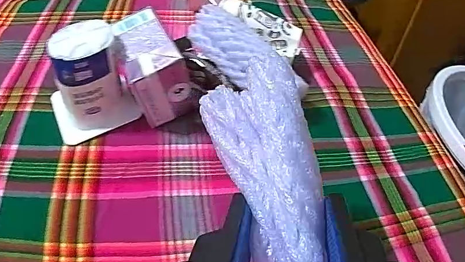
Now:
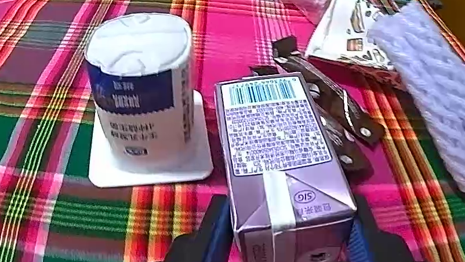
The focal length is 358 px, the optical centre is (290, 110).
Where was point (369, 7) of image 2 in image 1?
[249, 9]
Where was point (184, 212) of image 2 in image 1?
[94, 164]
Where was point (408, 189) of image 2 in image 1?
hidden
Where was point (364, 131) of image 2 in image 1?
hidden
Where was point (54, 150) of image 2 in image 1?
[12, 129]
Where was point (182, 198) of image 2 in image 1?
[94, 155]
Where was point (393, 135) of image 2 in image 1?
hidden
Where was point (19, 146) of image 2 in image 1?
out of view
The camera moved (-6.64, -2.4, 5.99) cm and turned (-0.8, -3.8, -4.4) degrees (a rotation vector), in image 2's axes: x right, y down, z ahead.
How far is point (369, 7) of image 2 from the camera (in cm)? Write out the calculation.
Same point in image 1: (249, 9)
Lens distortion: small
With the camera's turn undone = (249, 9) rotated by (0.8, 3.8, 4.4) degrees = (281, 2)
Shift in x = 281 - 369 = -88 px
Pixels from centre = 281 - 290 = -9 px
Depth = (focal length × move right - pixels from centre × move ahead) / shift = (358 × (-6.64) - (-9) × 5.99) / (-88) = (-2377.12 - (-53.91)) / (-88) = -2323.21 / (-88) = 26.4 cm
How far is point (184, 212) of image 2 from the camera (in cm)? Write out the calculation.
Same point in image 1: (94, 164)
Lens distortion: too large to triangulate
Depth ≈ 15.2 cm
